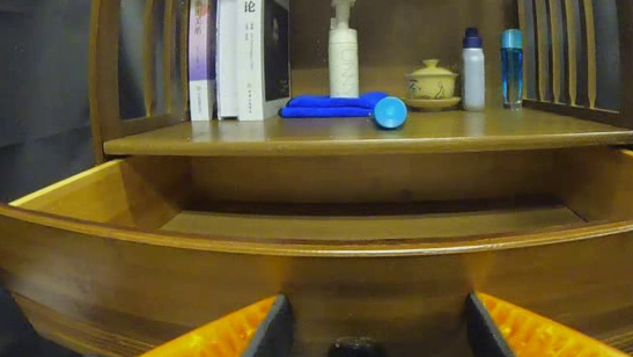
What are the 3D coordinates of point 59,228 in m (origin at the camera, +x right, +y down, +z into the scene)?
(-0.134, 0.033, 0.162)

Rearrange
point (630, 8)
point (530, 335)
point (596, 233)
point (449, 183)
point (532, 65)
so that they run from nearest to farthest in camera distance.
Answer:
point (530, 335), point (596, 233), point (630, 8), point (449, 183), point (532, 65)

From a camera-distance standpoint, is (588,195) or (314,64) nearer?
(588,195)

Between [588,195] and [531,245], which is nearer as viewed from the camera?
[531,245]

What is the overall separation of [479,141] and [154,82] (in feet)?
1.26

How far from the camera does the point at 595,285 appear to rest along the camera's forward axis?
5.02 inches

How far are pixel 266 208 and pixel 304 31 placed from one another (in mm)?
354

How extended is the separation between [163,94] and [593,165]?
0.53 meters

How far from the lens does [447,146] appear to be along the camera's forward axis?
0.29 metres

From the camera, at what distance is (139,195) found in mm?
377

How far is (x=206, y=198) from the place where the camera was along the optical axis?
513mm

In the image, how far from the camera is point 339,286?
143mm

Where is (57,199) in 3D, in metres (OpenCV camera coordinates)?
(-0.206, 0.025, 0.248)

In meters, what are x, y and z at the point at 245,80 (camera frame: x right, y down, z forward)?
(-0.096, -0.144, 0.479)

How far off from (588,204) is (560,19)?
0.29 metres

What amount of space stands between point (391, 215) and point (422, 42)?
1.175 feet

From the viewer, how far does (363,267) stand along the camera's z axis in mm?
138

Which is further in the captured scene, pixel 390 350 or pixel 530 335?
pixel 390 350

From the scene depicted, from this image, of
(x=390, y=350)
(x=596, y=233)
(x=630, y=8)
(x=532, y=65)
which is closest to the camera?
(x=596, y=233)

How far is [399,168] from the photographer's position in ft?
1.49

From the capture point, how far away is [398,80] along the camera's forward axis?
2.016 ft

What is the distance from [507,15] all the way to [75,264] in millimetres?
705

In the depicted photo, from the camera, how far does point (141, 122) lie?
414 millimetres
